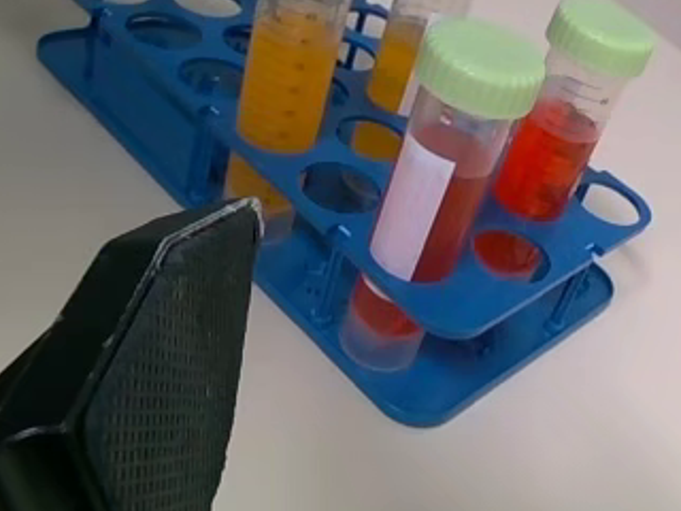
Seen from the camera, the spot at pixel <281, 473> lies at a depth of 253 millimetres.
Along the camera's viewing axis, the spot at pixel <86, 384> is 67 millimetres out.
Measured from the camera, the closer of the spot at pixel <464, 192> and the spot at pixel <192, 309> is the spot at pixel <192, 309>.
